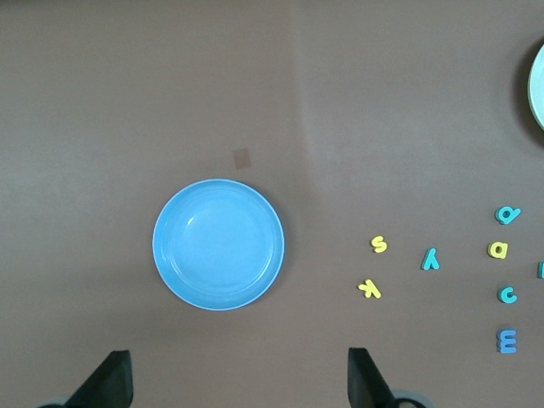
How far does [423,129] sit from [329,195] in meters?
0.18

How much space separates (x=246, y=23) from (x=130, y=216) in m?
0.35

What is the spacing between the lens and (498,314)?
570 mm

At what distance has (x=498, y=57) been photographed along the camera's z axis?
56.8 cm

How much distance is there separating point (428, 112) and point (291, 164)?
0.22 metres

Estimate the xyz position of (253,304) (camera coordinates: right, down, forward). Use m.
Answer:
(-0.029, 0.158, 0.570)

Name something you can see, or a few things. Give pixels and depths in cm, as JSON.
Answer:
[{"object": "blue plate", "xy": [219, 245], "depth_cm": 56.5}]

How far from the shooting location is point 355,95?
22.37 inches

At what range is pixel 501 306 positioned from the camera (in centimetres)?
56.9

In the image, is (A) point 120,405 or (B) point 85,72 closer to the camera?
(A) point 120,405

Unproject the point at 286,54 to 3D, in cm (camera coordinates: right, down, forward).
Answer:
(2.2, -22.9, 56.8)

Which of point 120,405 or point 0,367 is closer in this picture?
point 120,405

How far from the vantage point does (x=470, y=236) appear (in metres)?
0.57

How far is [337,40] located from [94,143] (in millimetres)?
408

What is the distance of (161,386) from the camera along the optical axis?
0.57 m

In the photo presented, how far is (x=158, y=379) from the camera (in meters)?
0.57

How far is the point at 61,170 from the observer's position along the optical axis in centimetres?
56.9

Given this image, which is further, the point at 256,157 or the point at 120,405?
the point at 256,157
